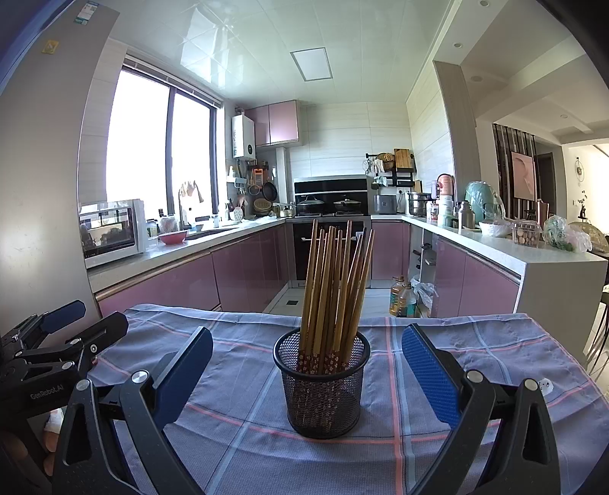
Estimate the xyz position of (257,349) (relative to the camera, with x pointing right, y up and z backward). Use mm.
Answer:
(-80, -140, -360)

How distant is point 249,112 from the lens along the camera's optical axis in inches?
99.23

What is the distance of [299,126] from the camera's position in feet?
8.18

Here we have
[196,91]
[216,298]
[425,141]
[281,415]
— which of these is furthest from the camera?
[425,141]

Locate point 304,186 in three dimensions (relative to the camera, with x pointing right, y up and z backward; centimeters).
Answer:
(-1.7, 96.0, -280.2)

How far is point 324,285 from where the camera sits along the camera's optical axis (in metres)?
0.25

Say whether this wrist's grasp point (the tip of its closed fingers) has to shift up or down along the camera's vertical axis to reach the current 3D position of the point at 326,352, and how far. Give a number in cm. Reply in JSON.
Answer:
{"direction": "down", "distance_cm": 5.3}

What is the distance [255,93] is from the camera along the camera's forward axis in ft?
6.86

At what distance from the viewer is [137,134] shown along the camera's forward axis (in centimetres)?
119.6

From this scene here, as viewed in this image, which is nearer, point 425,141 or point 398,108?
point 425,141

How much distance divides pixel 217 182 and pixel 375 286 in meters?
2.08

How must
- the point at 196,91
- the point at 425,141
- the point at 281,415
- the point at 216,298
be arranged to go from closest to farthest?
the point at 281,415 < the point at 216,298 < the point at 196,91 < the point at 425,141

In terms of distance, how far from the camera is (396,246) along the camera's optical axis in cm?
232.1

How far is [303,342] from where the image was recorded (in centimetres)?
23.3

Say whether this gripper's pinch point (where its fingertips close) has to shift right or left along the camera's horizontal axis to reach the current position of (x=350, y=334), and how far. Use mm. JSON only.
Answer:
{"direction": "right", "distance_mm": 43}

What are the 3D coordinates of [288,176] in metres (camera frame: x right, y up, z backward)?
(-0.226, 1.132, -2.905)

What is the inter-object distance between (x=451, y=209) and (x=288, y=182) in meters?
2.12

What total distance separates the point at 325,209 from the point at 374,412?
8.313 feet

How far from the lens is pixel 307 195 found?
108.17 inches

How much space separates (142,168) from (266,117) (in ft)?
5.87

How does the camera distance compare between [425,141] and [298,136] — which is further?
[298,136]

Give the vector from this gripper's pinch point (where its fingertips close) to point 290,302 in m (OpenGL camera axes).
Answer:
(-0.151, -0.355, -2.186)

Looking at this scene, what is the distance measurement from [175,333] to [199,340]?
1.269ft

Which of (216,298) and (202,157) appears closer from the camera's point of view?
(216,298)

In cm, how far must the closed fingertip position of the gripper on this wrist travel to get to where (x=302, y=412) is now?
12.2

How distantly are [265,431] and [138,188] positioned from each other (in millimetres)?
1776

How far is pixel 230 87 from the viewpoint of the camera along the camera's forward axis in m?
1.85
